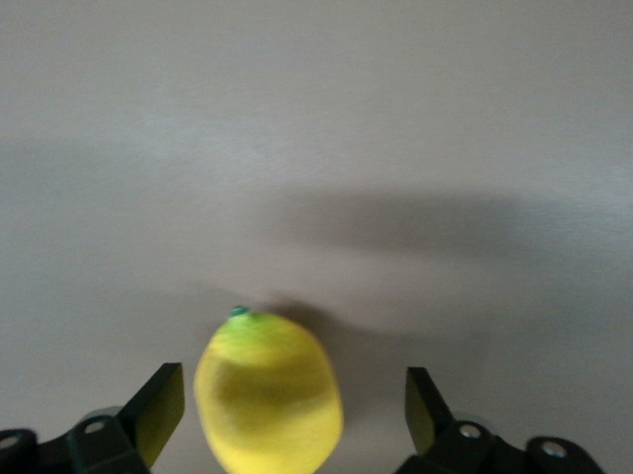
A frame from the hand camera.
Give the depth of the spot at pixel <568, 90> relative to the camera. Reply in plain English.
I'd say 0.185m.
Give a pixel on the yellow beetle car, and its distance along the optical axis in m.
The camera can't see the yellow beetle car from here.
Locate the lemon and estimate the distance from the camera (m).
<268, 392>, 0.148m
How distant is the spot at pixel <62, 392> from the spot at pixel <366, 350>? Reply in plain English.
Roughly 0.180m in a straight line.
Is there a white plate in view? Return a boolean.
False
